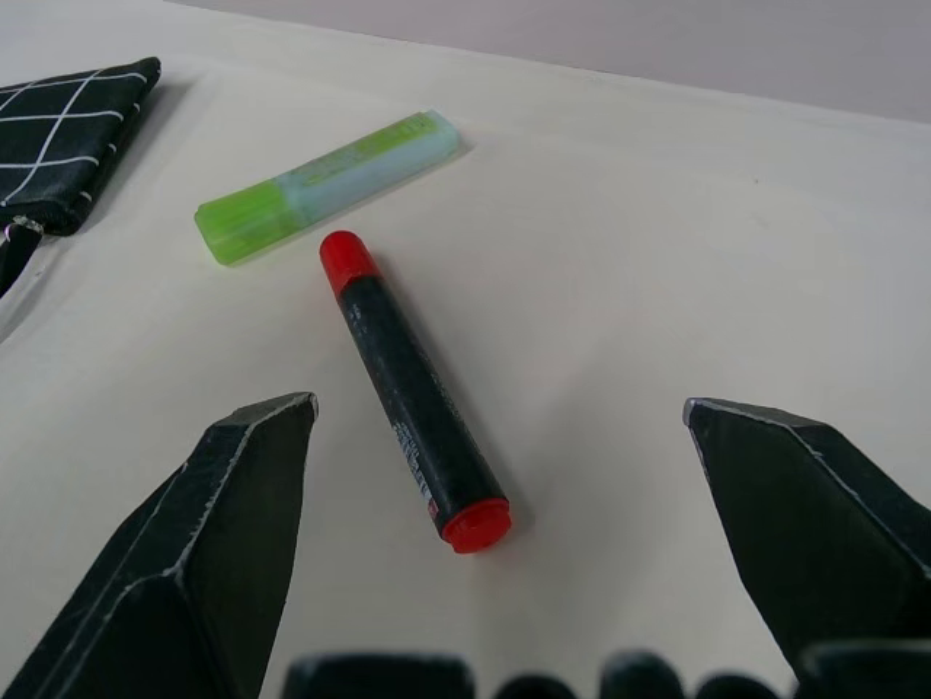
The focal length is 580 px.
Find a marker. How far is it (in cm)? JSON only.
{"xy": [415, 391], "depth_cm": 17.6}
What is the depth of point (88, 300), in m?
0.24
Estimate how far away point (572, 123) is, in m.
0.28
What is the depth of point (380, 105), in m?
0.30
